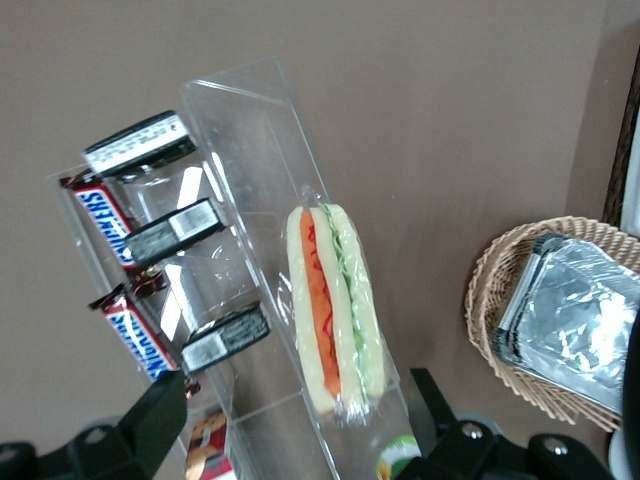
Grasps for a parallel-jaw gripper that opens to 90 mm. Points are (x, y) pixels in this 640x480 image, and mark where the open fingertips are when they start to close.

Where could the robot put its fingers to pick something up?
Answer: [[278, 305], [385, 298]]

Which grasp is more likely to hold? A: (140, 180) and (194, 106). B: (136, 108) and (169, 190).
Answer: B

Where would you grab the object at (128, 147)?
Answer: [[144, 191], [151, 112]]

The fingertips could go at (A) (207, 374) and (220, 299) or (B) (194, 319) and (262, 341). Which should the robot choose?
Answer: A

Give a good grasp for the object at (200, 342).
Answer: [[216, 304], [241, 354]]

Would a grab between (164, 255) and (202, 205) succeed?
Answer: No

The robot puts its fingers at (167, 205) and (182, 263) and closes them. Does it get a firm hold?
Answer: Yes

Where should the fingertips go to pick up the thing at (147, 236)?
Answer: [[167, 202], [198, 257]]

